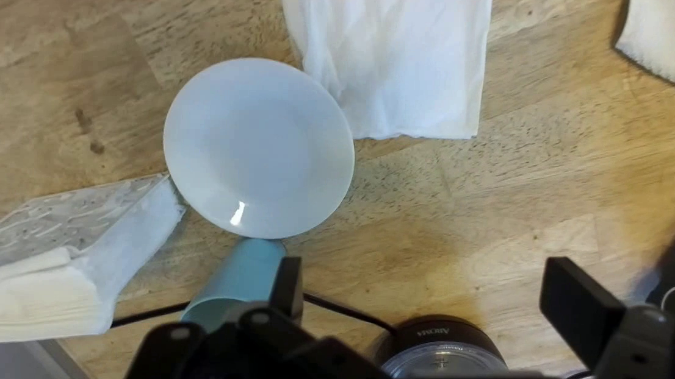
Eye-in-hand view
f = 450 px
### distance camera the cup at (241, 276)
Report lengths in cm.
That's 35.9 cm.

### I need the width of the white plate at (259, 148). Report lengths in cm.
It measures about 16.7 cm.

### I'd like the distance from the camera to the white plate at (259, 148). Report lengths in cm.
Close to 40.2 cm.

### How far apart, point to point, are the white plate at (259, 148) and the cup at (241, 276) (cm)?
Roughly 11.8 cm in a straight line.

